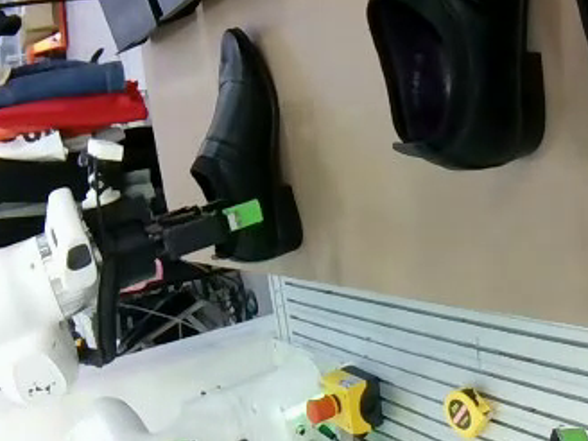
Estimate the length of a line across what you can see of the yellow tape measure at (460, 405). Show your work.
Real span ≈ 5.7 cm
Endpoints: (449, 394), (482, 427)
Apparent span = √((482 − 449)² + (427 − 394)²) = 47 px
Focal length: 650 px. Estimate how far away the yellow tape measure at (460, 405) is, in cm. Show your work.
Distance from the camera = focal length × real span ÷ apparent span = 650 × 5.7 ÷ 47 = 78.8 cm
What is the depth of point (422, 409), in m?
0.874
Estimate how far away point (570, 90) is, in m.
0.411
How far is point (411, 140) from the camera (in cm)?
42.1
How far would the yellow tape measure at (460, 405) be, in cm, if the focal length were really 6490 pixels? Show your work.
Distance from the camera = focal length × real span ÷ apparent span = 6490 × 5.7 ÷ 47 = 787.1 cm
